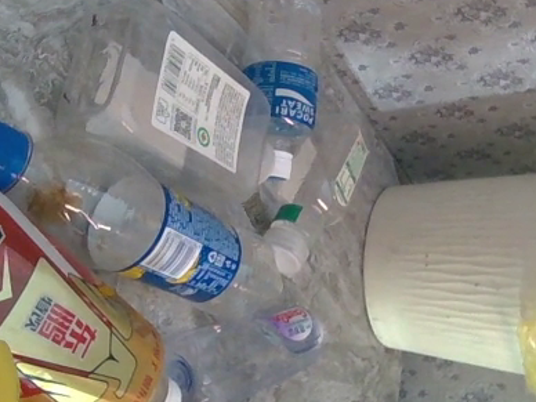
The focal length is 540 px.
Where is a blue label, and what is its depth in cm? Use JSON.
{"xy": [288, 84], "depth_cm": 41.9}
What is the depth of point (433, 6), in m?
0.543
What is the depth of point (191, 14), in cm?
40.9
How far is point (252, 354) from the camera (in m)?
0.433
